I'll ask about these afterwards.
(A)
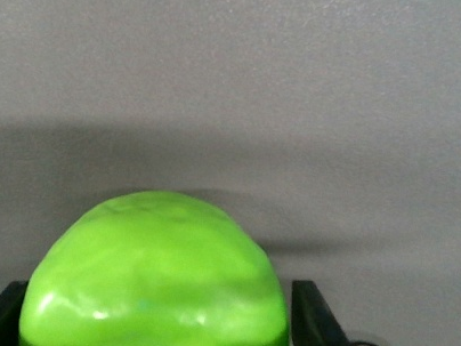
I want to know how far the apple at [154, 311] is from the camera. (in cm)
It's about 10.9 cm away.
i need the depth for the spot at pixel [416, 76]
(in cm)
Roughly 16.2 cm from the viewpoint.
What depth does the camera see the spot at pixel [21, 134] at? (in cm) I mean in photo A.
The spot at pixel [21, 134] sits about 15.6 cm away.
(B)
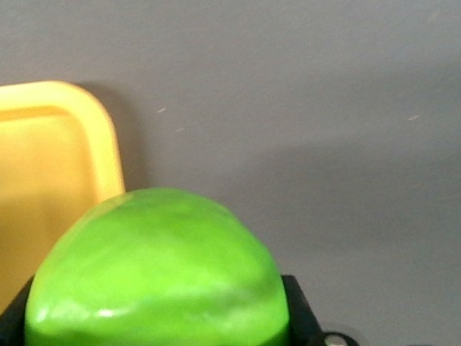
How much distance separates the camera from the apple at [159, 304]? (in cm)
Looks like 12.2 cm.
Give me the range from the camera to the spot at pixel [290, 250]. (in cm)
Estimated at 31.8 cm.
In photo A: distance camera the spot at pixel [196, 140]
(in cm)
I'd estimate 16.1 cm.
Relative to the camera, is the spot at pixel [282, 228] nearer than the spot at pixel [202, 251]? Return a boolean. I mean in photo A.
False
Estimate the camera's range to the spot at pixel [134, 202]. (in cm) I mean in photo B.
15.1 cm.
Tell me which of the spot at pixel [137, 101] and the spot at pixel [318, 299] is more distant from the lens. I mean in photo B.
I'd go with the spot at pixel [318, 299].
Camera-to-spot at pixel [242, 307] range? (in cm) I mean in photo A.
11.7 cm, roughly.
